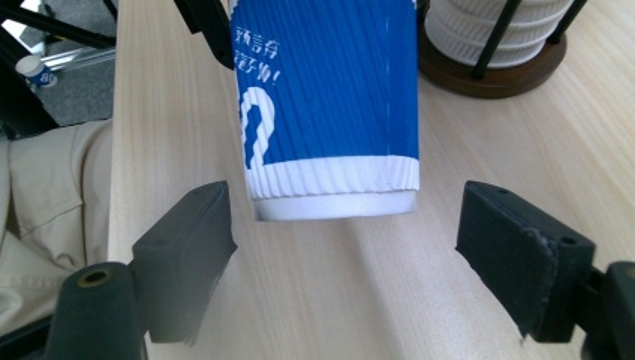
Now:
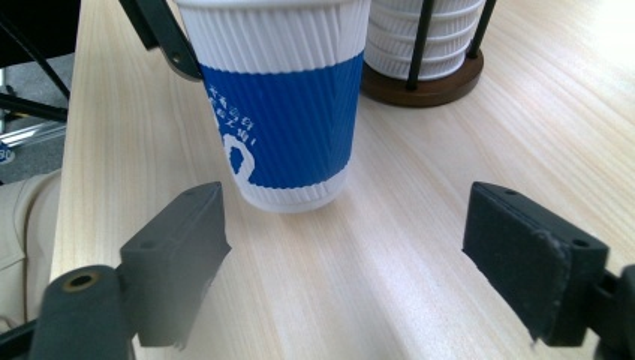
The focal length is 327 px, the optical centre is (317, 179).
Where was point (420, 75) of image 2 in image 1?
[489, 63]
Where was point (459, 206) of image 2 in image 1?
hidden
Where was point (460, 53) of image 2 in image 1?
[539, 41]
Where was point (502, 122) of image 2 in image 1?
[573, 124]
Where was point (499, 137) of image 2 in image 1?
[566, 142]
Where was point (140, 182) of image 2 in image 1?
[187, 153]
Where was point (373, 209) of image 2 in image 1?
[419, 209]
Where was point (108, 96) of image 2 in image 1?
[154, 52]
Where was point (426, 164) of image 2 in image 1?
[480, 165]
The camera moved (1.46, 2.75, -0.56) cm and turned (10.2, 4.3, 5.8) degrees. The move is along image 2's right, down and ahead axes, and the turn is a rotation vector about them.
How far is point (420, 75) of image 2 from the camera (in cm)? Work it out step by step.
In image 1: (489, 63)
Lens distortion: small
Corrected for the turn = (489, 63) rotated by (-10.2, -4.3, -5.8) degrees = (443, 114)
Shift in y = 114 − 75 = 39 px
Pixels from centre = 114 − 179 = -65 px
Depth = (focal length × move down − pixels from centre × move ahead) / shift = (327 × 2.75 − (-65) × (-0.56)) / 39 = (899.25 − 36.4) / 39 = 862.85 / 39 = 22.1 cm
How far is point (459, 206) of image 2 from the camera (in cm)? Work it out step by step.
In image 1: hidden, so can't triangulate
Depth ≈ 18.8 cm
